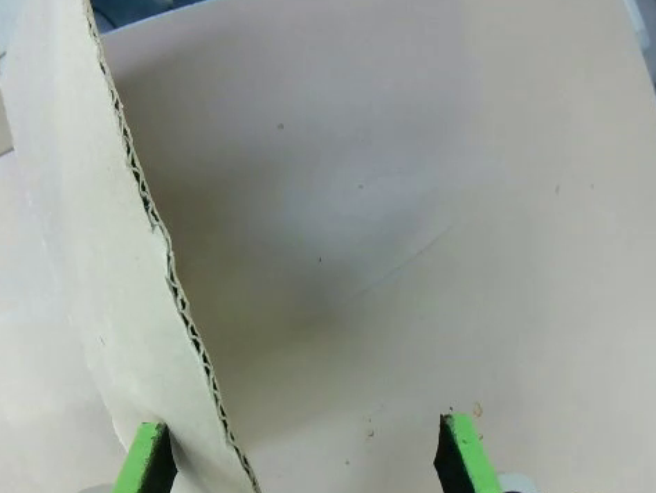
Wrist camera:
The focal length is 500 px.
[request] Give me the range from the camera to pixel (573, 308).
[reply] 33.2 cm
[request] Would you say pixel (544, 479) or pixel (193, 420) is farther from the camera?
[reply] Pixel (544, 479)
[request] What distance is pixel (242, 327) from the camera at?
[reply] 30.6 cm
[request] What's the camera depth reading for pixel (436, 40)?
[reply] 31.4 cm
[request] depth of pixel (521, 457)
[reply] 33.4 cm
